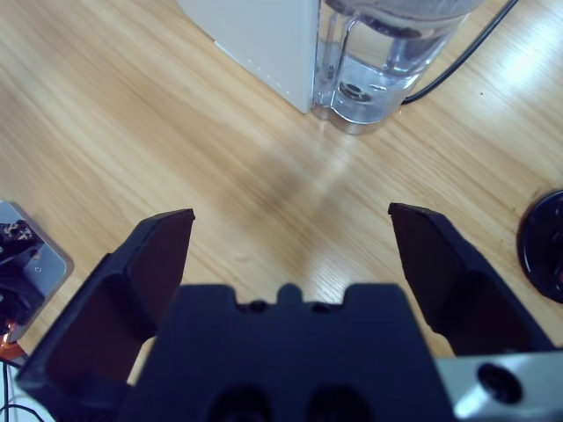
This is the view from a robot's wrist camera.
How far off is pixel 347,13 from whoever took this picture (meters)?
approx. 0.133m

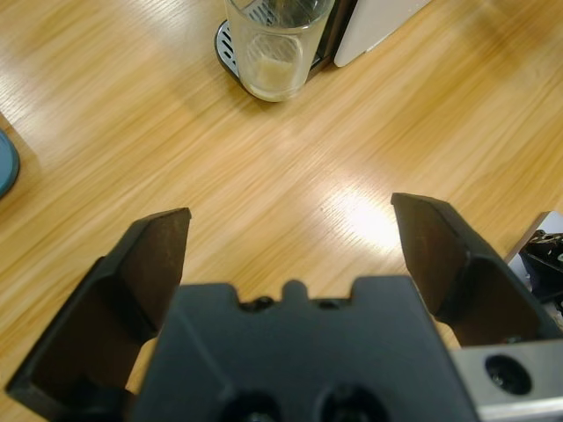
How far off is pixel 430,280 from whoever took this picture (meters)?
approx. 0.091m

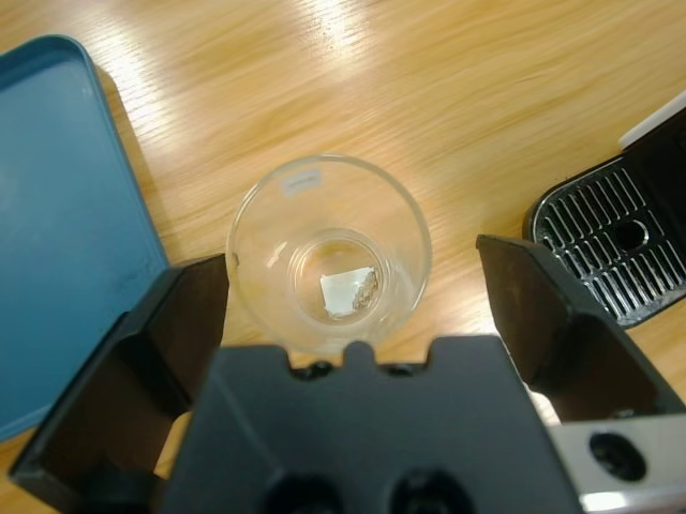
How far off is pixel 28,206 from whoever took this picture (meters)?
approx. 0.196m

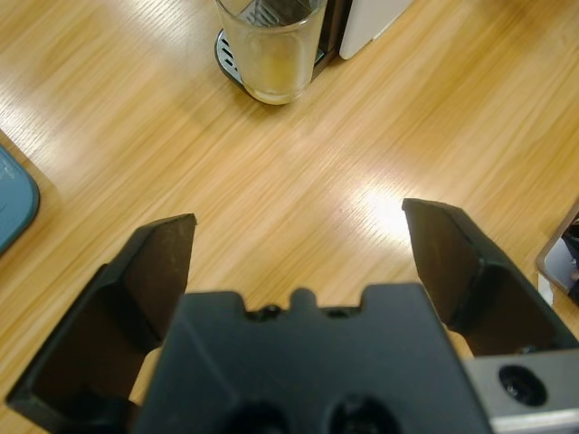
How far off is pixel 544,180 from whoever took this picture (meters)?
approx. 0.271m

